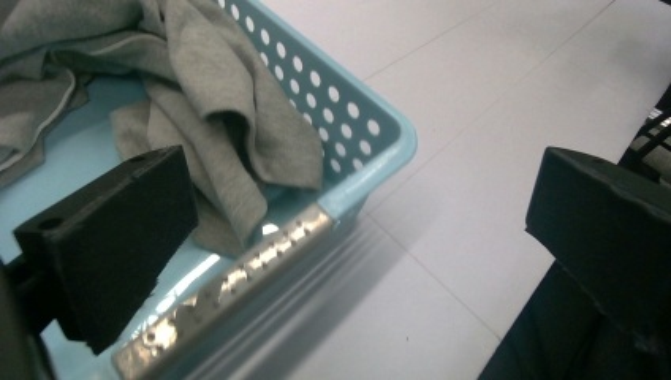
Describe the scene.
A light blue plastic basket with a grey cloth inside sits on a pale tiled floor. Two dark gripper fingers show at the left and right of the view. A shiny metallic strip covers part of the basket's rim.
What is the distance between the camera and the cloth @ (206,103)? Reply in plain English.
Estimated at 0.169 metres.
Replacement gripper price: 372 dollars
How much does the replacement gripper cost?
The replacement gripper costs 372 dollars.
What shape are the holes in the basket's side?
Round to oval
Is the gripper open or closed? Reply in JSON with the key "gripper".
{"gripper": "open"}
